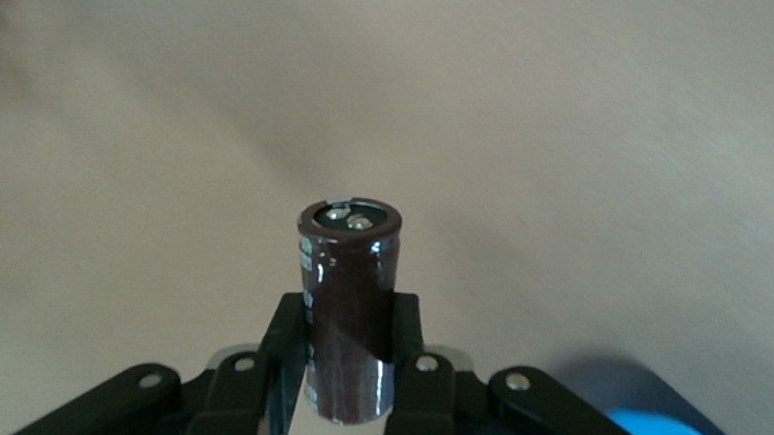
Hey, how wide's the capacitor?
(a) 5.6 centimeters
(b) 2.4 centimeters
(c) 3.7 centimeters
=> (b) 2.4 centimeters
Can u tell how long the capacitor is
(a) 14.0 centimeters
(b) 6.5 centimeters
=> (b) 6.5 centimeters
